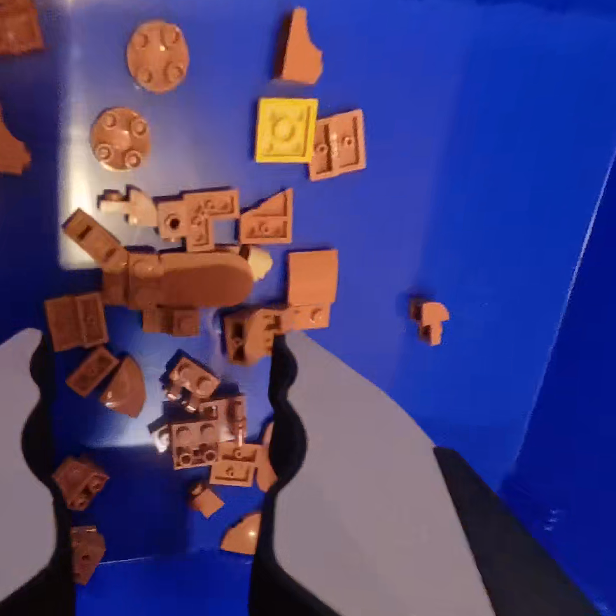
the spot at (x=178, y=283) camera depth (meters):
0.161
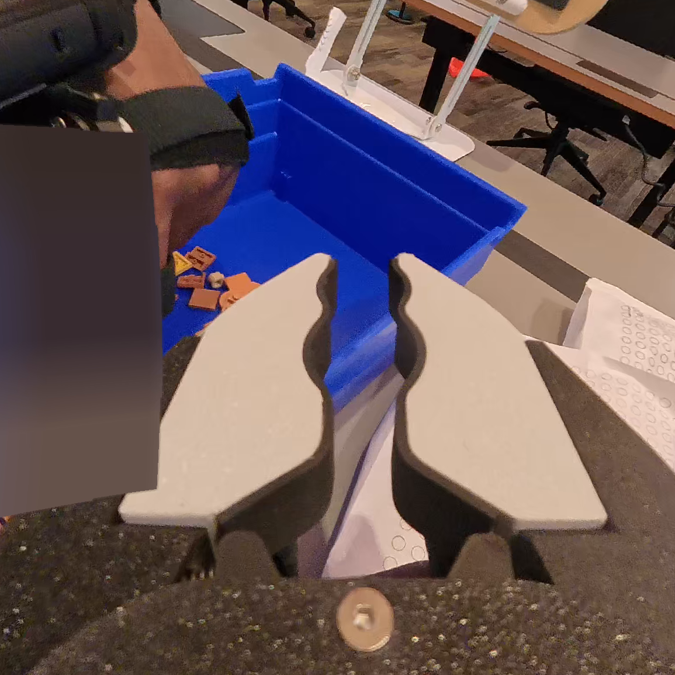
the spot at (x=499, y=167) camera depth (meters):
0.520
